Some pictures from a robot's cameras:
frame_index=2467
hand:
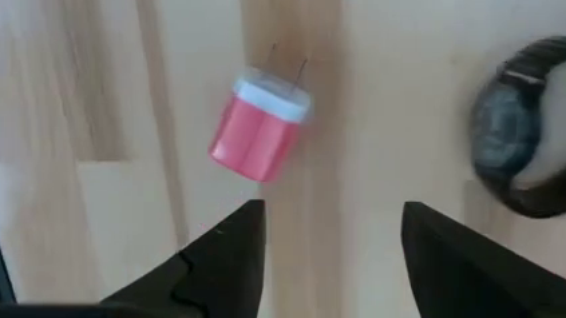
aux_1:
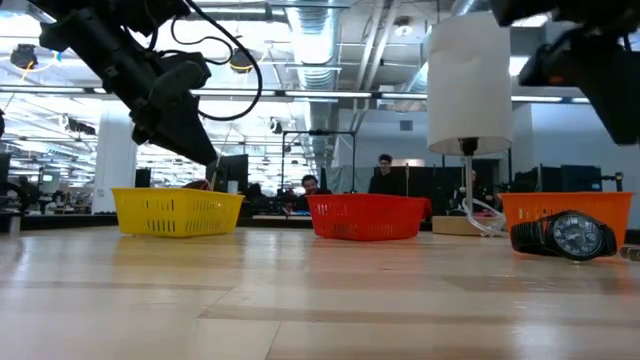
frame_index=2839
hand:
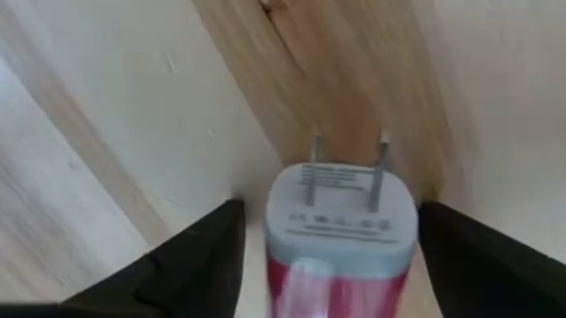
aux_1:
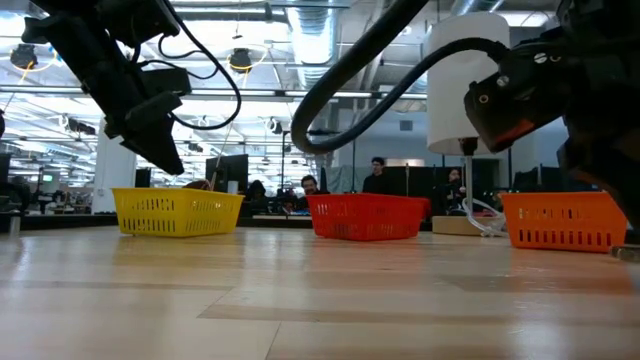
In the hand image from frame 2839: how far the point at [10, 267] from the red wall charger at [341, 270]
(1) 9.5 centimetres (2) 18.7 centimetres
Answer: 1
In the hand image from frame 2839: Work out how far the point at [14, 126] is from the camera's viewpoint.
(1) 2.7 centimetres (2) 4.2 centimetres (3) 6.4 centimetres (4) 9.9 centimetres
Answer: 4
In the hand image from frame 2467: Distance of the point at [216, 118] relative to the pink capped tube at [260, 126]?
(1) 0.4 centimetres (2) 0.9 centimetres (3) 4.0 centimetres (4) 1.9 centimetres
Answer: 3
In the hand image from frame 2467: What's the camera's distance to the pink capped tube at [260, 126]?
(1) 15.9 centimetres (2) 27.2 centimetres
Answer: 1
